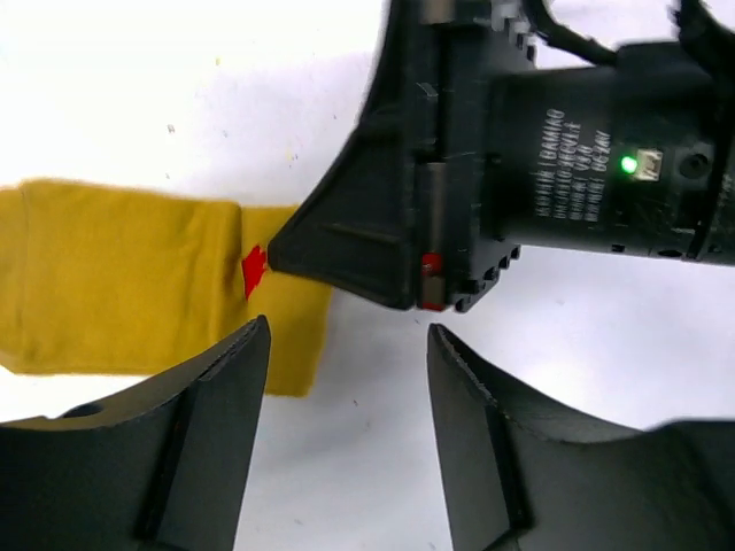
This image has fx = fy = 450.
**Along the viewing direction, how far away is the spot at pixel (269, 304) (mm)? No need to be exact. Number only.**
221

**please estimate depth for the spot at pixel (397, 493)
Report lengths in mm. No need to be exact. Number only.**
247

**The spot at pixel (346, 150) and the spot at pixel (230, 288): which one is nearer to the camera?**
spot at pixel (346, 150)

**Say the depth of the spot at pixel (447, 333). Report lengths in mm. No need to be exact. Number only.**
131

